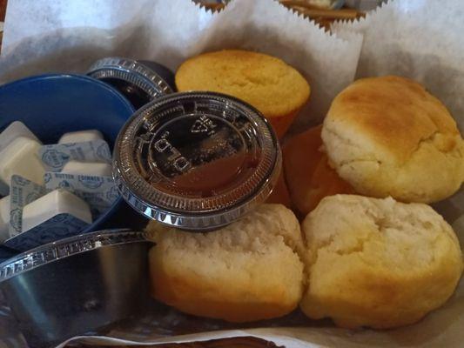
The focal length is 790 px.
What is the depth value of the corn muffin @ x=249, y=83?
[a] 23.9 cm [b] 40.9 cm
b

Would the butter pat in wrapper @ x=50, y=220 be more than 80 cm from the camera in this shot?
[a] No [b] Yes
a

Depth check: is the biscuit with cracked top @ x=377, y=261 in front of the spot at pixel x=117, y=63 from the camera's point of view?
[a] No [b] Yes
b

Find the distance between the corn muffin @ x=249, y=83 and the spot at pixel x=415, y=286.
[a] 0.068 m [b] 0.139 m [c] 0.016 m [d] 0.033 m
b

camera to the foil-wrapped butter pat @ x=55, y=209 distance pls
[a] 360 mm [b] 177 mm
a

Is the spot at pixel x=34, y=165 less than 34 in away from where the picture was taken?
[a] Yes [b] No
a

